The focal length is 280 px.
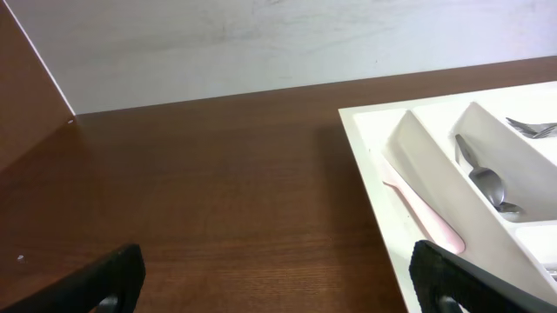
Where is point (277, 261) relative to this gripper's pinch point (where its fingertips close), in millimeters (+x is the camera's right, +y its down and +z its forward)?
(-1, 68, 180)

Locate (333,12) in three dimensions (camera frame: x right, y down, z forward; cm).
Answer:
(10.2, -27.1, 52.6)

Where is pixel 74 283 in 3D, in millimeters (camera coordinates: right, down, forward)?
(-48, 30, 66)

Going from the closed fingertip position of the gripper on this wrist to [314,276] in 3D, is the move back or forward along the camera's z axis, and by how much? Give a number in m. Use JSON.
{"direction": "forward", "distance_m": 0.162}

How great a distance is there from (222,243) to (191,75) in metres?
0.420

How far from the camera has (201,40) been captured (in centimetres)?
56.0

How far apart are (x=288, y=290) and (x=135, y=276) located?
0.612ft

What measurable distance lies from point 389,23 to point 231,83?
13.16 inches

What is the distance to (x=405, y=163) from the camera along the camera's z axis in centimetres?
36.5

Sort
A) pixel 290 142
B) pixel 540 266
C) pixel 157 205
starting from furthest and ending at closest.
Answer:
pixel 290 142, pixel 157 205, pixel 540 266

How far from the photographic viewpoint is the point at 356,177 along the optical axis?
354mm

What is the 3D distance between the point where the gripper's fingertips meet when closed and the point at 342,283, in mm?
180

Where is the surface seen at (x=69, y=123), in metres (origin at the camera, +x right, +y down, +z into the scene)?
(-0.474, -0.077, 0.630)

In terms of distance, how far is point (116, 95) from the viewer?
0.630 metres

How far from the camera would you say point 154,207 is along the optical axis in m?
0.363

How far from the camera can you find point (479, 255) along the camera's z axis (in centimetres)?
24.1

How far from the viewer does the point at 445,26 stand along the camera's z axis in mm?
530

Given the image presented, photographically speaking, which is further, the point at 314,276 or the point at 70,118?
the point at 70,118

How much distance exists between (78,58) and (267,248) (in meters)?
0.590

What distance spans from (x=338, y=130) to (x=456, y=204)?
0.210 m

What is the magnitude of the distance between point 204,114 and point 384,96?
34.5 centimetres

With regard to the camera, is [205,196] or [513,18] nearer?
[205,196]

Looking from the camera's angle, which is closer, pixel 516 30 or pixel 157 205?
pixel 157 205

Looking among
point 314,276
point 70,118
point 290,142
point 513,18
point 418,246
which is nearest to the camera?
point 418,246

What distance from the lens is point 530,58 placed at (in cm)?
55.3

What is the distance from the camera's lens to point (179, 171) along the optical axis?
42.0cm

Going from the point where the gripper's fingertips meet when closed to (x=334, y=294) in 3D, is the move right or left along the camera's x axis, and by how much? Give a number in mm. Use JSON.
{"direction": "right", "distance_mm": 48}
